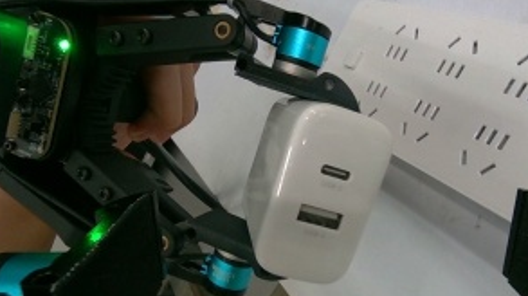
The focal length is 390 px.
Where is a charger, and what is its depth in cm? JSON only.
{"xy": [316, 192], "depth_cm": 10.1}
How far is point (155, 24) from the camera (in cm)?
12.2
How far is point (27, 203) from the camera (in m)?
0.134
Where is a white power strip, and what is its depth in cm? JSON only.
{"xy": [496, 76], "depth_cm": 19.4}
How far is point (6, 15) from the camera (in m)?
0.115
